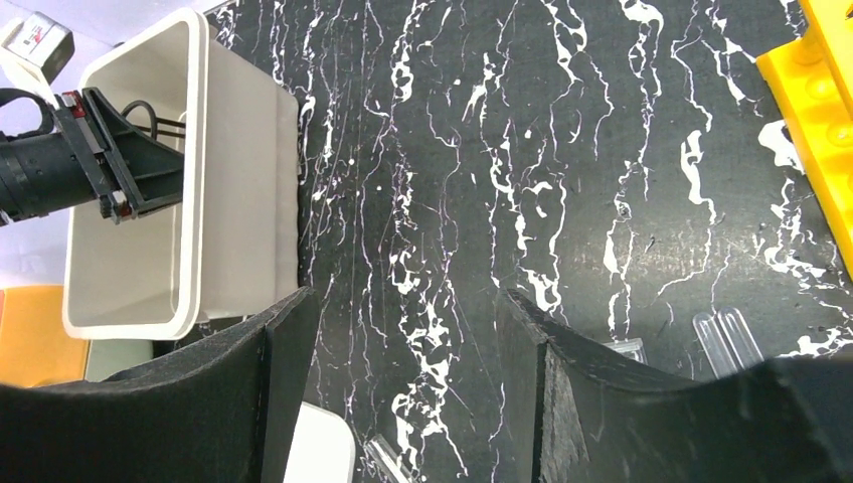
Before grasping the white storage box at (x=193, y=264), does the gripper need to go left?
yes
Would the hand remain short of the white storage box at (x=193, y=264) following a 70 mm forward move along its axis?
yes
